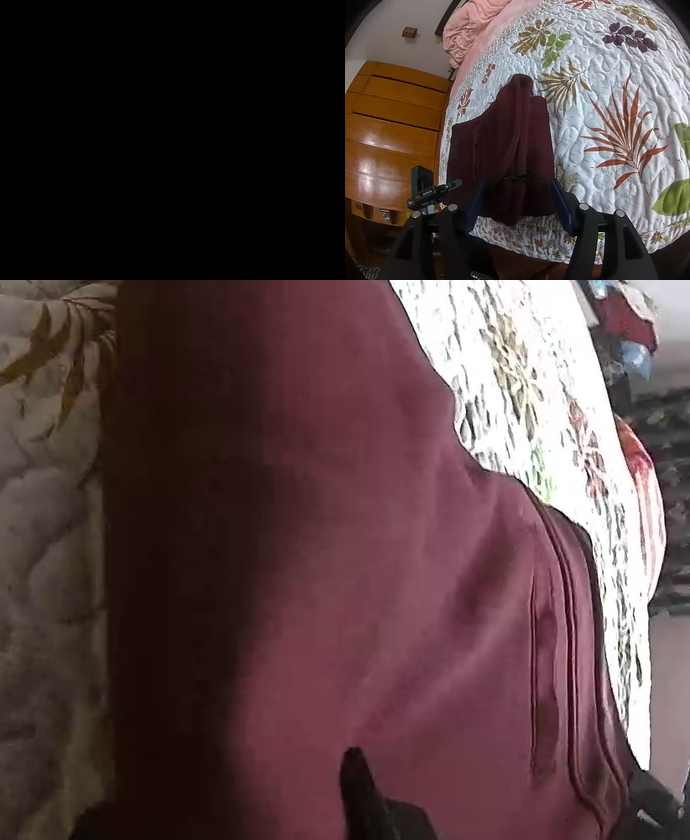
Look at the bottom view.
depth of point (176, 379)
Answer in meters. 0.10 meters
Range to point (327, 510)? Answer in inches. 4 inches
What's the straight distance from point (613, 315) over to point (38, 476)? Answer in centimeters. 237 centimeters
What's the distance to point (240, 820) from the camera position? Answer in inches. 3 inches
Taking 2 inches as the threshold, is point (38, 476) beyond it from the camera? Yes
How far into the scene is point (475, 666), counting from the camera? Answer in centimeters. 18 centimeters
